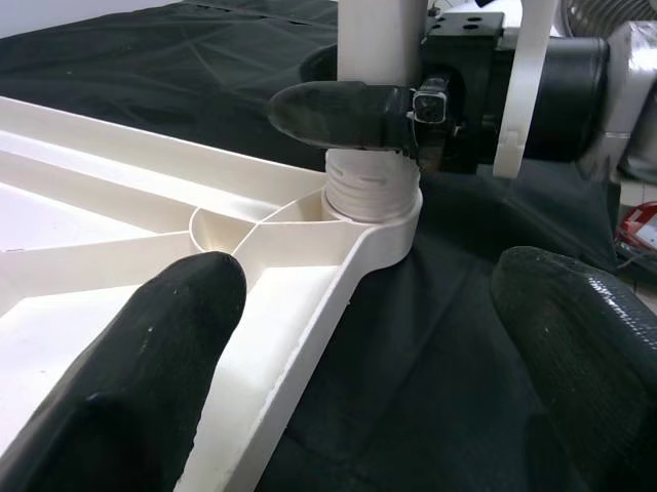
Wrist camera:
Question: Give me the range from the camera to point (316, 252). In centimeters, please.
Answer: 19.1

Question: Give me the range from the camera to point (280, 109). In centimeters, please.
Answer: 16.4

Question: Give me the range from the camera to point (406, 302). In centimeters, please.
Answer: 21.2

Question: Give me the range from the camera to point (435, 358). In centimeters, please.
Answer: 18.9

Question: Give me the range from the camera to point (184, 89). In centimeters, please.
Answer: 37.0

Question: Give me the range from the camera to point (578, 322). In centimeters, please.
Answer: 6.8

